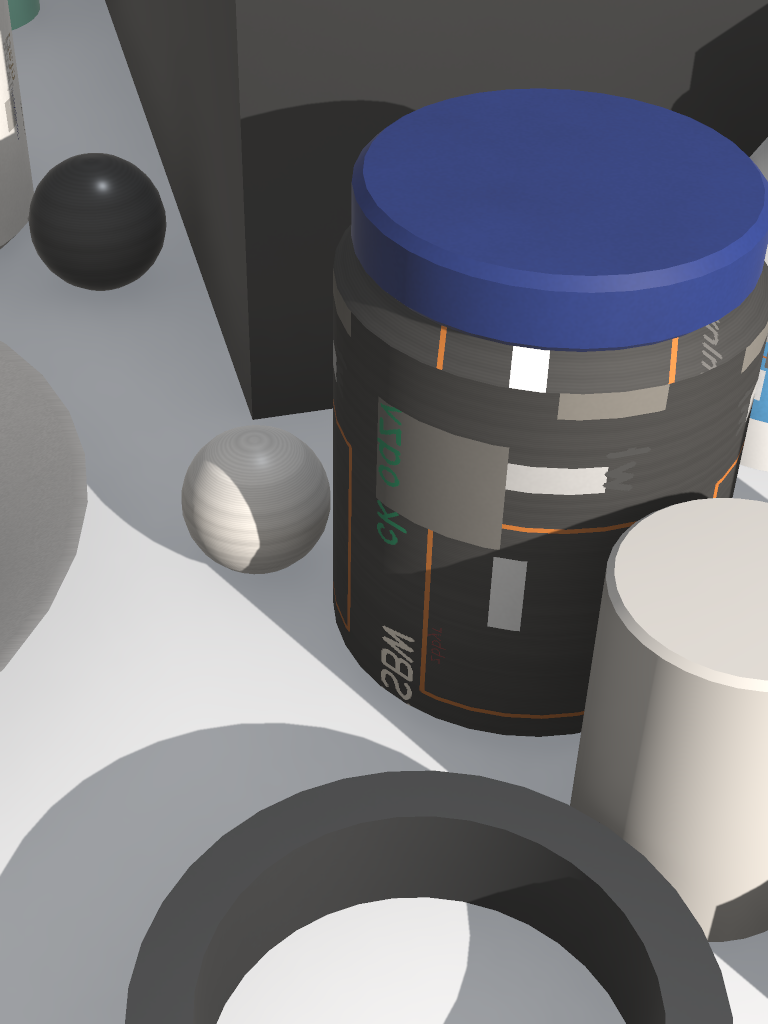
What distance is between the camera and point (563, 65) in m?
0.37

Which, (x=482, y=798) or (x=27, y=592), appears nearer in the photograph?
(x=482, y=798)

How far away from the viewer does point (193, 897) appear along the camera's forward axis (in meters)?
0.26

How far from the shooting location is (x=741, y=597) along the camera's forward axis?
255 millimetres

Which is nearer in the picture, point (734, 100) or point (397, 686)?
point (397, 686)

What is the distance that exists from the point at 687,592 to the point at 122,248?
0.23 metres

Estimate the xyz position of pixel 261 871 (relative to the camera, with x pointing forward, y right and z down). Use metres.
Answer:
(0.265, -0.021, 0.063)

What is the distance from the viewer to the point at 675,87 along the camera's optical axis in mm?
379

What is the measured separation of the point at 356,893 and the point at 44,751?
0.07m

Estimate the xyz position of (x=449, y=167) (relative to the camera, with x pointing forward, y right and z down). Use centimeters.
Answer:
(28.0, 1.2, -6.3)

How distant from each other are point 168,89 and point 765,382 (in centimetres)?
21.2

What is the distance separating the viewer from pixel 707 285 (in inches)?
10.16

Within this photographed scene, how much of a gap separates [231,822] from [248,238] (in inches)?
5.78

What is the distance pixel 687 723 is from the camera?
250mm

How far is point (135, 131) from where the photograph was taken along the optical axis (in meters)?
0.54

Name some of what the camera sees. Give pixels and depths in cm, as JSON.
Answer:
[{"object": "ball", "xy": [256, 499], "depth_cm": 33.7}]

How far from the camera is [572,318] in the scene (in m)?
0.25

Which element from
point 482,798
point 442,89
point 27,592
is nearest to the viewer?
point 482,798
